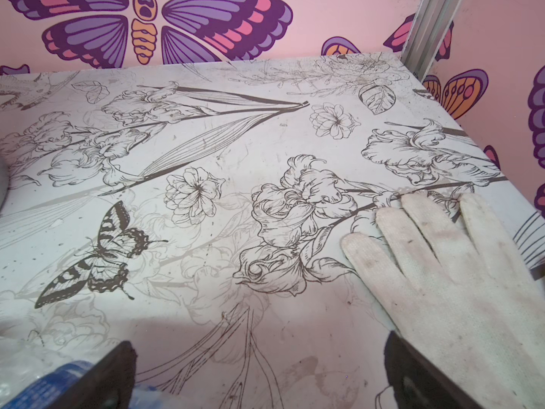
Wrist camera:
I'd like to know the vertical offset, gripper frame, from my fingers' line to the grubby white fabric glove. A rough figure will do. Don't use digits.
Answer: down: six centimetres
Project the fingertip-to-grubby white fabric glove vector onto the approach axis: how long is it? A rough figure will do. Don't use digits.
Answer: three centimetres
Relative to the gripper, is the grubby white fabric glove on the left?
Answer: no
